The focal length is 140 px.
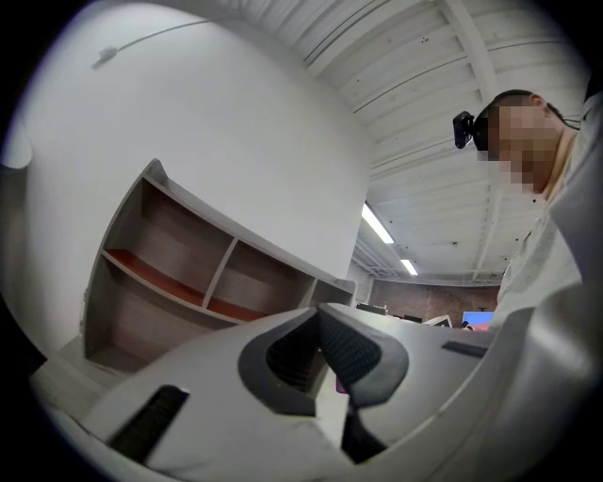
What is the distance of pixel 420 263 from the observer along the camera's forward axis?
3618 mm

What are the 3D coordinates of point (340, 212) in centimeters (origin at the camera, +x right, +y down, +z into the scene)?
(20.9, -16.2, 83.8)

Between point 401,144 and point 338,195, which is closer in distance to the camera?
point 338,195

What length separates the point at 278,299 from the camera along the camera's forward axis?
55.2 centimetres

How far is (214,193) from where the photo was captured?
43.7 centimetres

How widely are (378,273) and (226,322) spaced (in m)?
6.50

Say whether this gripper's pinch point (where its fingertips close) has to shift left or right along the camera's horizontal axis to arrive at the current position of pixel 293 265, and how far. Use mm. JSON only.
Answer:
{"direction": "left", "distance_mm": 49}

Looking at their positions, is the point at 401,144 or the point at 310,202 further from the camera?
the point at 401,144

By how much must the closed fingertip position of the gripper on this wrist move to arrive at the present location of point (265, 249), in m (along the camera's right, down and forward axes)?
(-0.127, -0.024, 0.293)

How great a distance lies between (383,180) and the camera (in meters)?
1.80

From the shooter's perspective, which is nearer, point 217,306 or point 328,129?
point 217,306

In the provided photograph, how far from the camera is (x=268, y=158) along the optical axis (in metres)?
0.57

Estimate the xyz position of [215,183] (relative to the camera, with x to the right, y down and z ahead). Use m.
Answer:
(-0.325, -0.200, 0.439)

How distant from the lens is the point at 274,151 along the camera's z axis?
587 mm

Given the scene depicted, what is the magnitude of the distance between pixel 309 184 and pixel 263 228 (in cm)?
33.8

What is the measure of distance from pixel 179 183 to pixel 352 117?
59.93 inches

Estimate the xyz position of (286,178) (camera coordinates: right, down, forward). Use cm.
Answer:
(-8.9, -28.0, 62.3)

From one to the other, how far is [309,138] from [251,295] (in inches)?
33.69

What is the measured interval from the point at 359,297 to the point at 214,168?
6.34m

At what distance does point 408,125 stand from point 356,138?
643 mm

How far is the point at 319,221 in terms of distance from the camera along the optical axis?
2.389 ft

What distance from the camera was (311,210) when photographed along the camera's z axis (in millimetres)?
699

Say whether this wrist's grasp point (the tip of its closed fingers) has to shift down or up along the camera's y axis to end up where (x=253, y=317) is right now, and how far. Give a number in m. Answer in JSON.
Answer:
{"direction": "down", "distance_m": 0.206}

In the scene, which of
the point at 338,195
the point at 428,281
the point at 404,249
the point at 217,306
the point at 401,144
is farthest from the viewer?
the point at 428,281

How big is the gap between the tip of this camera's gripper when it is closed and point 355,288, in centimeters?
60.8

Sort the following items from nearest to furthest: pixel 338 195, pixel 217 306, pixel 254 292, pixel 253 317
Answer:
pixel 217 306, pixel 253 317, pixel 254 292, pixel 338 195

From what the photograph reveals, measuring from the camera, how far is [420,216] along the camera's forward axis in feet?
6.80
